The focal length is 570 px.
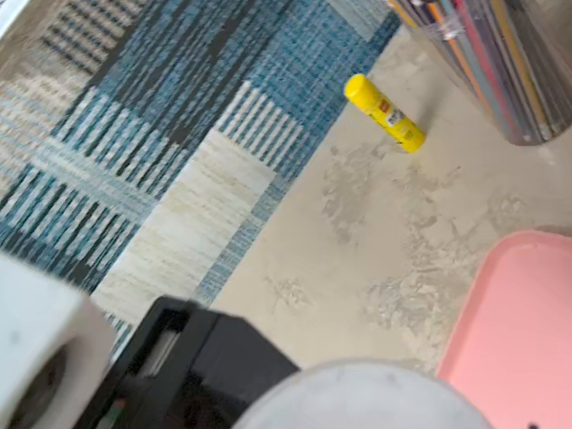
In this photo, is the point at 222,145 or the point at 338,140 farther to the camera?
the point at 222,145

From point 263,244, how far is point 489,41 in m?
0.39

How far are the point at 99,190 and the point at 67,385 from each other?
62.1 cm

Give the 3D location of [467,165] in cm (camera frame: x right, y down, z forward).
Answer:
(16.9, -4.3, 50.6)

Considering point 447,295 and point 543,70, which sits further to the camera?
point 447,295

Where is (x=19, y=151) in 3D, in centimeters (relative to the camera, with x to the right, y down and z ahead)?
(-28.5, -6.8, 66.7)

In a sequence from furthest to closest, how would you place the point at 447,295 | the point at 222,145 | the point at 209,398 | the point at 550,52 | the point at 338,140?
the point at 222,145, the point at 338,140, the point at 447,295, the point at 550,52, the point at 209,398

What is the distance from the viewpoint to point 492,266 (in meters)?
0.43

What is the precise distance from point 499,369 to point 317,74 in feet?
1.55

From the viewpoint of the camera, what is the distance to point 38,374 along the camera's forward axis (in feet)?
0.37

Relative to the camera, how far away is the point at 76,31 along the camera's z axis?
2.095 feet

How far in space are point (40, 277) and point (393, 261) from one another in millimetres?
439

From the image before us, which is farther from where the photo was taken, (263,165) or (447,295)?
(263,165)

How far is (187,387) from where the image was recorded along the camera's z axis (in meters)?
0.17

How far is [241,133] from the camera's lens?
74.9 centimetres

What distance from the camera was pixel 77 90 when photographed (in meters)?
0.66

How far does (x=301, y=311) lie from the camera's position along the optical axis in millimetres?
595

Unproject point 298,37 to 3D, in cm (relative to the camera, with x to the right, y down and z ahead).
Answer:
(1.9, -21.6, 73.0)

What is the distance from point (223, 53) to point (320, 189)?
7.78 inches

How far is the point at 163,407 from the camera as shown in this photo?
17.0 centimetres

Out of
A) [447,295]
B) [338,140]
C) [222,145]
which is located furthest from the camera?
[222,145]

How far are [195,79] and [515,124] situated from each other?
0.40 m

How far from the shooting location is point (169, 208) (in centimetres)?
75.3
